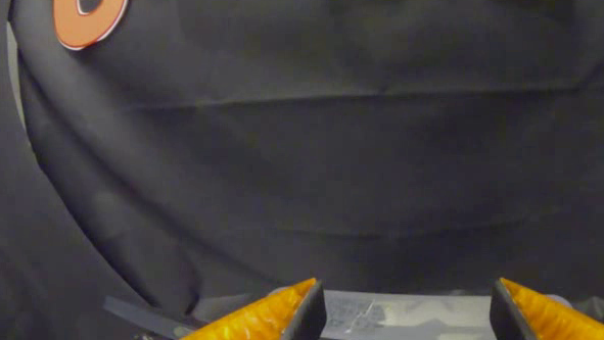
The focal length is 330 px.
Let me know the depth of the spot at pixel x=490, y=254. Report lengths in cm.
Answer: 57.8
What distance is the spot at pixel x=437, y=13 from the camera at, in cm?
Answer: 34.0
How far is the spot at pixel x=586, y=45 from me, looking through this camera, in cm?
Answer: 29.6
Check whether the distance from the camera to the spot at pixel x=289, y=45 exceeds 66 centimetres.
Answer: Nope
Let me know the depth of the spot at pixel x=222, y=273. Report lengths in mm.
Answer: 823
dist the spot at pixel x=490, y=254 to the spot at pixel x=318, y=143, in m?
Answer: 0.439
